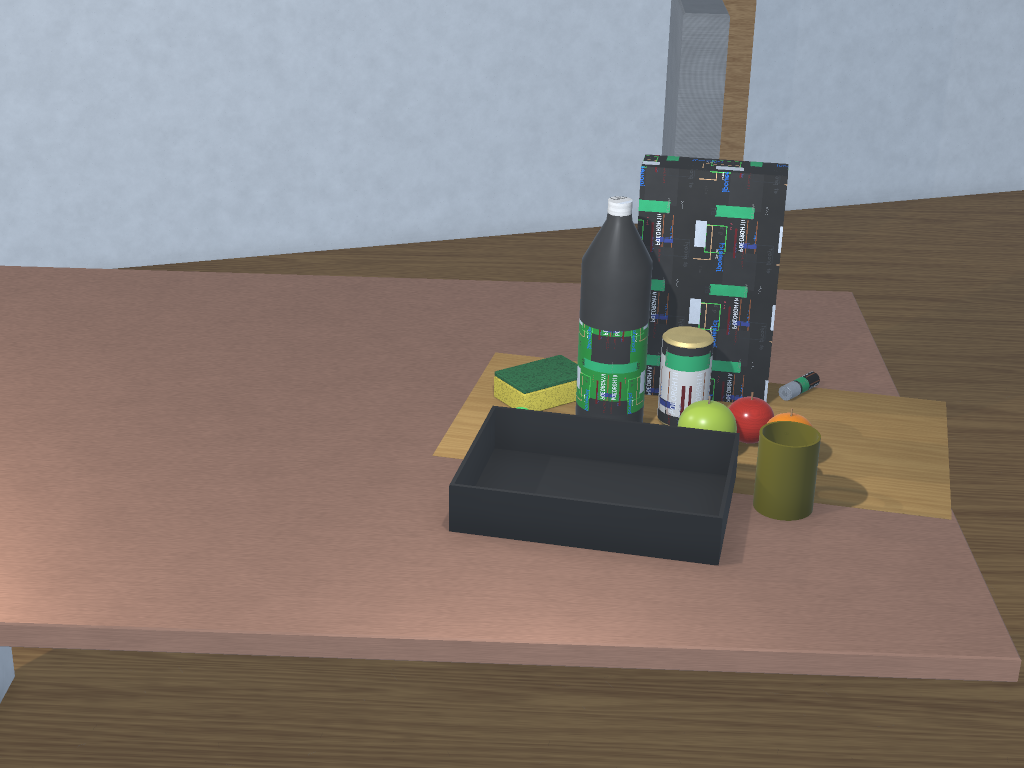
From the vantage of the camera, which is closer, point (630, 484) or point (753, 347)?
point (630, 484)

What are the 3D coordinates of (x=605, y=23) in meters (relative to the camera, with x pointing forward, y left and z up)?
(5.080, -0.297, 1.145)

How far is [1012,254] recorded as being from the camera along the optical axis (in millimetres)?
5195

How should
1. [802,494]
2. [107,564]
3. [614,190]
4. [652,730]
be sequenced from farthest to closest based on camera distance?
[614,190]
[652,730]
[802,494]
[107,564]

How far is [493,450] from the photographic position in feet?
6.606

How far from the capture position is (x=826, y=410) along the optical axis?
7.061 ft

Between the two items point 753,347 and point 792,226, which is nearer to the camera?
point 753,347

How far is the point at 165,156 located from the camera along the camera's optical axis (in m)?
4.807

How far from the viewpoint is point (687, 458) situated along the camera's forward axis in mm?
1968

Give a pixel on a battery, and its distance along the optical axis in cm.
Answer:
(799, 386), 218.1 cm

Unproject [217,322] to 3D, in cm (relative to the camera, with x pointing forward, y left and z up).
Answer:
(239.1, 44.0, 9.2)

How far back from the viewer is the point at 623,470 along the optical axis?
6.469 ft

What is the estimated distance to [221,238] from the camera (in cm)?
496.4

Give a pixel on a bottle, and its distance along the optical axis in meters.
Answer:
(614, 319), 1.976 meters

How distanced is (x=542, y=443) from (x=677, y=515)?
11.47 inches

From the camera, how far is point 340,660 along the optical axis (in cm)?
300.4

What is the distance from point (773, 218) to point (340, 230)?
315.9cm

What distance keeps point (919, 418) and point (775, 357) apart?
25.7cm

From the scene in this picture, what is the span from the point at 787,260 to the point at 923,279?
42.6 cm
